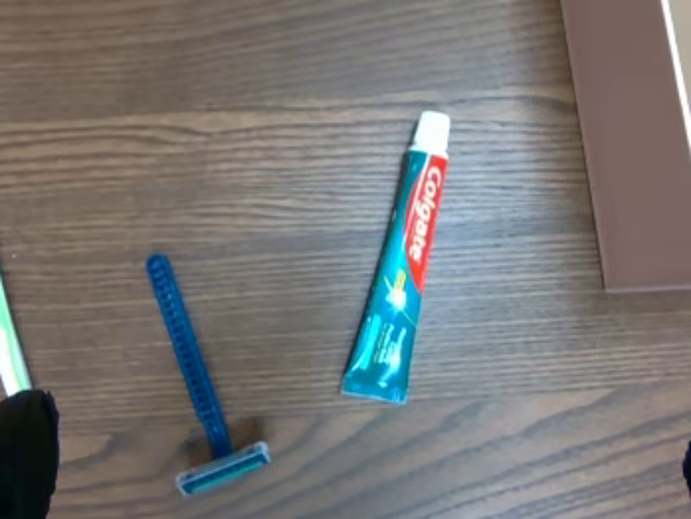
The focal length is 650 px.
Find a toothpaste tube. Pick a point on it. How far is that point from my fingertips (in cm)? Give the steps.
Where the fingertips would meet: pixel (370, 423), depth ≈ 9.5 cm
Toothpaste tube: pixel (377, 379), depth ≈ 31.4 cm
Forward = object depth − fingertip depth = 31.4 − 9.5 = 21.9 cm
Right of the fingertips ≈ 0.1 cm
Down from the fingertips ≈ 5.6 cm
Straight-line distance = √(forward² + right² + down²) = √(21.9² + 0.1² + 5.6²) = 22.6 cm
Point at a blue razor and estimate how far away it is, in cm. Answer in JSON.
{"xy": [230, 464], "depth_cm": 29.7}
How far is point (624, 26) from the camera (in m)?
0.285
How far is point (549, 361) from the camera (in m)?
0.330
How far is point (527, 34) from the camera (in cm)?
36.0
